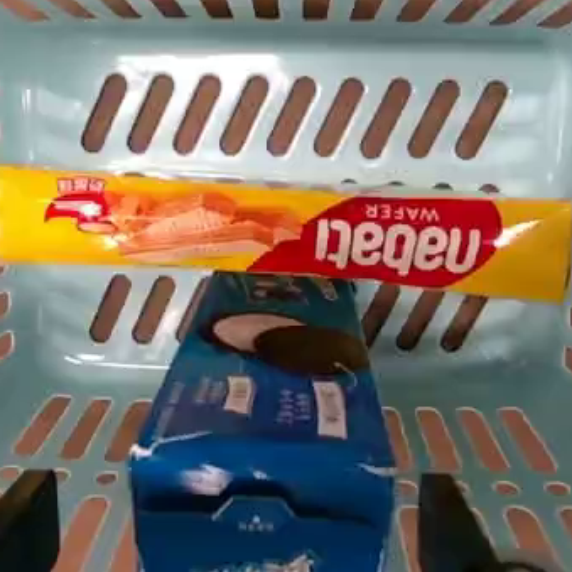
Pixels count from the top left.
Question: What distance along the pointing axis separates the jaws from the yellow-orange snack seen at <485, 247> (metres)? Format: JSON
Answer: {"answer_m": 0.067}

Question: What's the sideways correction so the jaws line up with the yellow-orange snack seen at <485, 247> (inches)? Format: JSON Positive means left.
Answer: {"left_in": -3.0}

